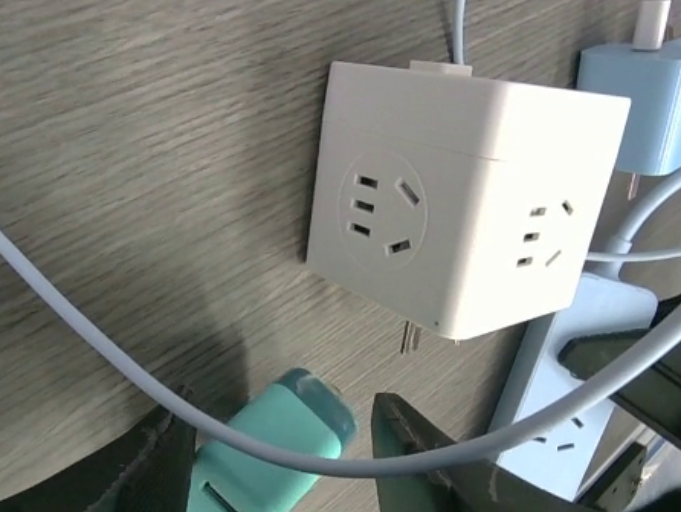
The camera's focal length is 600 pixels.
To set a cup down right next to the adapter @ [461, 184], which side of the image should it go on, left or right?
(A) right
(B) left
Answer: (A) right
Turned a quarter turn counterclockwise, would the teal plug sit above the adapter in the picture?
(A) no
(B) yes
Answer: (A) no
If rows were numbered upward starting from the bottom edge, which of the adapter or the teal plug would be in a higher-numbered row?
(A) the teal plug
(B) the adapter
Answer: (B) the adapter
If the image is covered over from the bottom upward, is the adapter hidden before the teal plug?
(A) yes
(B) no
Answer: (B) no
